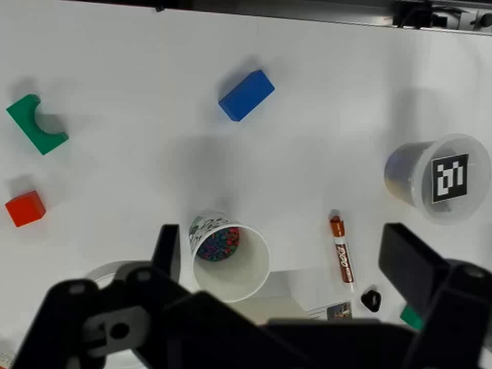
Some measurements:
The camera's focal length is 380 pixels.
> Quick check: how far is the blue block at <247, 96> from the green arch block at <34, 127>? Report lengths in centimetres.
24 centimetres.
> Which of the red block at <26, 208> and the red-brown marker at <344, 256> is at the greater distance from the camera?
The red-brown marker.
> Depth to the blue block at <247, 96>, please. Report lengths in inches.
17 inches.
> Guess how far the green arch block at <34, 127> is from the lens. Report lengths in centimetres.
42 centimetres.
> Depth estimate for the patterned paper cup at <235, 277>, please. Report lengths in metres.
0.45 metres.
